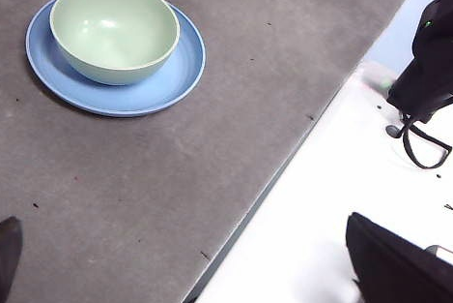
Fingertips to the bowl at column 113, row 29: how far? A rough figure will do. The fingertips are 17 inches from the bowl at column 113, row 29.
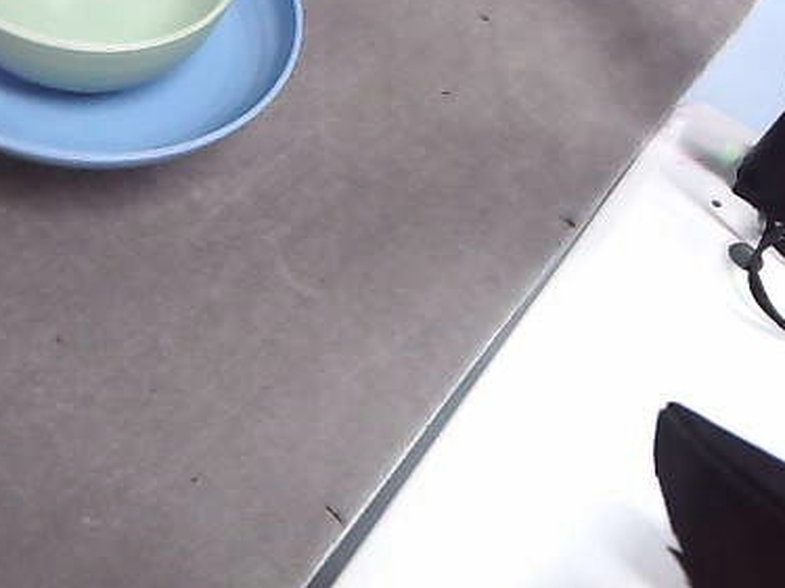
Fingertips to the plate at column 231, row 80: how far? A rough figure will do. The fingertips are 15 inches from the plate at column 231, row 80.
